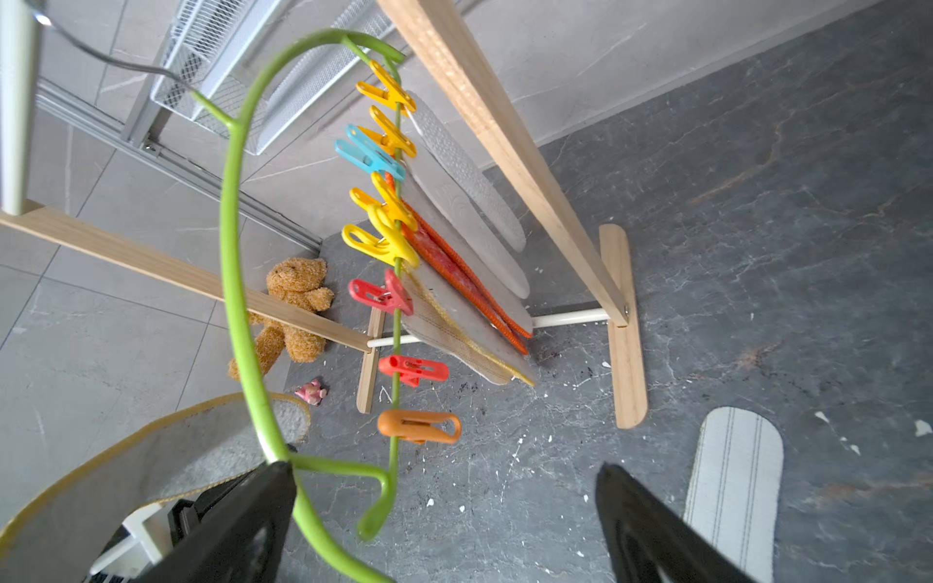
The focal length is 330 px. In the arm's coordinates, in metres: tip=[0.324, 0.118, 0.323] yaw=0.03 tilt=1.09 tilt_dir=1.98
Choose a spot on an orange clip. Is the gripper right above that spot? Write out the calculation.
Orange clip: at (400, 423)
Where the gripper would land: (639, 485)
Gap right in the image ≈ -0.077 m
Gap up in the image ≈ 0.027 m
Image right, in the arm's axes = (cos(yaw), sin(yaw)) = (cos(0.03), sin(0.03)) = (1.000, 0.030)
Image up, in the arm's axes = (-sin(yaw), cos(yaw)) = (-0.030, 1.000)
Move = gap right × image right + gap up × image up = -0.077 × (1.000, 0.030) + 0.027 × (-0.030, 1.000) = (-0.078, 0.025) m
New position = tip + move = (0.324, 0.118) + (-0.078, 0.025) = (0.246, 0.143) m
Distance to move = √((-0.078)² + 0.025²) = 0.082 m
Lined up (within 0.02 m)? 0.082 ≥ 0.02, so no
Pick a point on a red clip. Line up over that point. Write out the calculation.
Red clip: at (416, 369)
Where the gripper would land: (639, 485)
Gap right in the image ≈ -0.075 m
Gap up in the image ≈ 0.059 m
Image right, in the arm's axes = (cos(yaw), sin(yaw)) = (cos(0.03), sin(0.03)) = (1.000, 0.030)
Image up, in the arm's axes = (-sin(yaw), cos(yaw)) = (-0.030, 1.000)
Move = gap right × image right + gap up × image up = -0.075 × (1.000, 0.030) + 0.059 × (-0.030, 1.000) = (-0.077, 0.057) m
New position = tip + move = (0.324, 0.118) + (-0.077, 0.057) = (0.247, 0.175) m
Distance to move = √((-0.077)² + 0.057²) = 0.096 m
Already lined up (within 0.02 m)? 0.096 ≥ 0.02, so no
